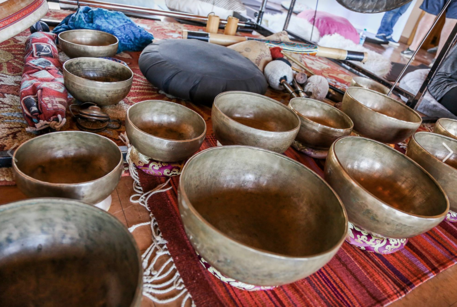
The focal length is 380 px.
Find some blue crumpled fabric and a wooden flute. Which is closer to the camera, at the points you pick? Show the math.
Blue crumpled fabric: pixel (108, 25), depth ≈ 121.6 cm
Wooden flute: pixel (278, 43), depth ≈ 139.1 cm
Compare the depths: 121.6 < 139.1
Answer: blue crumpled fabric
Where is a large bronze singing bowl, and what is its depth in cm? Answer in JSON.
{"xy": [259, 214], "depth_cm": 64.7}
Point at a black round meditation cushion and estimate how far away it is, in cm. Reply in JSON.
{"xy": [198, 69], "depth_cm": 97.9}
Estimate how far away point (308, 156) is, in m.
0.886
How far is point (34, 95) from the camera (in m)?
0.800
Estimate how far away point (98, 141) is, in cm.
65.2
